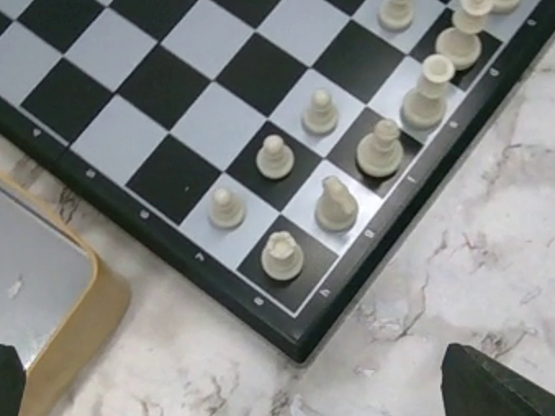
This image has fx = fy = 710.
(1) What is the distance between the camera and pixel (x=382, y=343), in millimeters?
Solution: Looks like 306 mm.
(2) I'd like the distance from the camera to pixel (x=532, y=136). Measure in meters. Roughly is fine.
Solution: Estimated at 0.33 m.
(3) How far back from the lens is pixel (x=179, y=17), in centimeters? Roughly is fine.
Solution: I'd say 34 cm.
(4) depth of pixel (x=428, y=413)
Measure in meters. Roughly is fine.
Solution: 0.30 m, roughly.
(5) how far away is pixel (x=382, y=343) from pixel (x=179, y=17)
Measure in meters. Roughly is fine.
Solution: approx 0.18 m
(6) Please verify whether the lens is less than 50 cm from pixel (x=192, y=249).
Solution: yes
